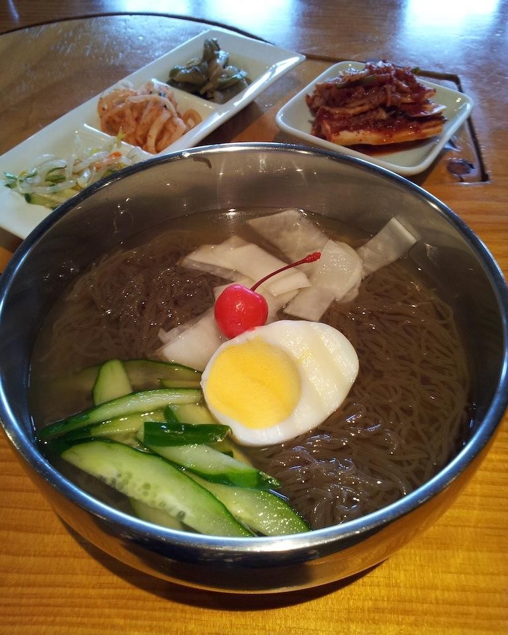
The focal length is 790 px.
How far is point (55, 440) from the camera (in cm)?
26.7
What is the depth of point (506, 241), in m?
0.35
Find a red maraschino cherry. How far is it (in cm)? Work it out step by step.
Pixel: (247, 303)
Edges: (218, 325), (319, 251)
Apparent size = √((319 - 218)² + (325 - 251)²) = 125 px
Real size ≈ 4.7 cm
Distance from the camera = focal length · real size / apparent size = 790 · 4.7 / 125 = 29.7 cm
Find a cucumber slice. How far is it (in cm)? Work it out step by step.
Pixel: (155, 485)
Edges: (74, 445), (250, 534)
Apparent size = √((250 - 74)² + (534 - 445)²) = 197 px
Real size ≈ 6.1 cm
Distance from the camera = focal length · real size / apparent size = 790 · 6.1 / 197 = 24.5 cm
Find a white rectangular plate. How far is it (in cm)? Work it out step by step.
Pixel: (389, 159)
Edges: (277, 116), (453, 133)
Apparent size = √((453 - 277)² + (133 - 116)²) = 177 px
Real size ≈ 9.5 cm
Distance from the camera = focal length · real size / apparent size = 790 · 9.5 / 177 = 42.4 cm
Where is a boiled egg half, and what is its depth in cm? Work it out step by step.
Pixel: (279, 380)
Edges: (208, 406), (354, 352)
Apparent size = √((354 - 208)² + (406 - 352)²) = 156 px
Real size ≈ 5.6 cm
Distance from the camera = focal length · real size / apparent size = 790 · 5.6 / 156 = 28.4 cm
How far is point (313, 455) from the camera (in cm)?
27.4
